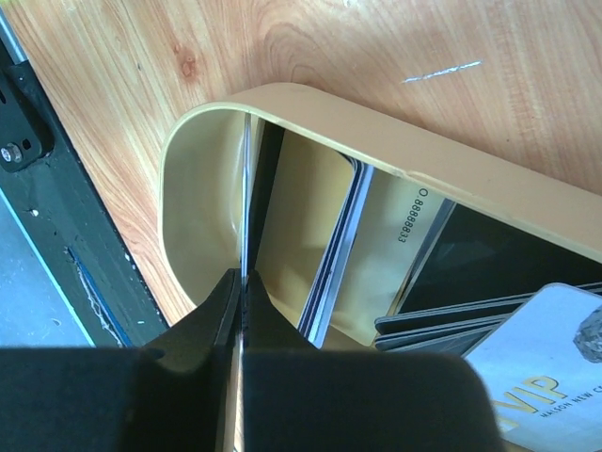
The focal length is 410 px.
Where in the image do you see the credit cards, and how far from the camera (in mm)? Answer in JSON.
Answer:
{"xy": [579, 377], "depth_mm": 118}

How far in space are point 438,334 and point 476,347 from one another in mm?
11

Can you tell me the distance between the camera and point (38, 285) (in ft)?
1.17

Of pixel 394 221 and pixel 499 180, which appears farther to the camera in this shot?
pixel 394 221

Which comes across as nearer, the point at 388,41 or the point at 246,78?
the point at 388,41

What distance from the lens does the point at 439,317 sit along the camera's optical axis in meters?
0.13

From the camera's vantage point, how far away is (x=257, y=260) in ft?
0.58

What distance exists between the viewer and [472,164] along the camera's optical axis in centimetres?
11.6

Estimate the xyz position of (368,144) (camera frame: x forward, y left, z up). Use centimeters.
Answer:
(11.0, -1.8, 2.2)

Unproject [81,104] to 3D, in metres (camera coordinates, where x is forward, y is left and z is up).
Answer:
(0.217, 0.125, 0.069)

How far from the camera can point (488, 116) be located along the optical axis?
13.0 centimetres

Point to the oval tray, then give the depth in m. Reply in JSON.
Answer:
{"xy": [198, 179], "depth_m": 0.160}

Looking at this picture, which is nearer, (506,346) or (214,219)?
(506,346)

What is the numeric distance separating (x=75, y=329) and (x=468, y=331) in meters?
0.35

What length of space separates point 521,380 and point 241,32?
15.3cm

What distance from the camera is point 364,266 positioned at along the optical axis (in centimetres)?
15.4

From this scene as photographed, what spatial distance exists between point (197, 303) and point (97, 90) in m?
0.13

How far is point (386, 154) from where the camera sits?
0.11 metres

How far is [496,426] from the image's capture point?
0.106 feet
